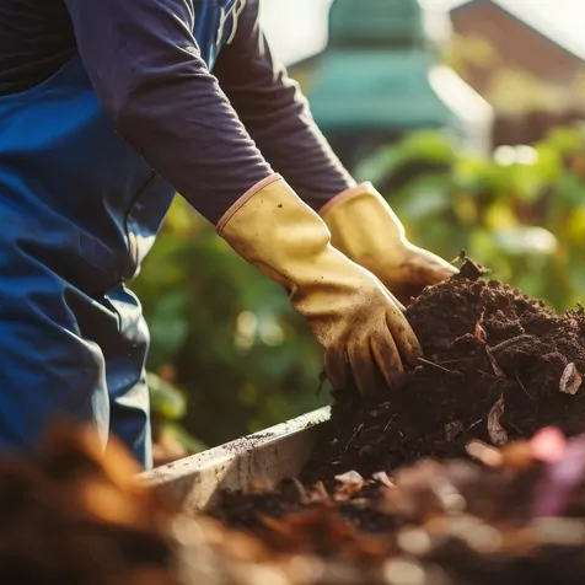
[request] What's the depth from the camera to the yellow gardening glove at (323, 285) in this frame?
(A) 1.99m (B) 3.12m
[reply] (A) 1.99m
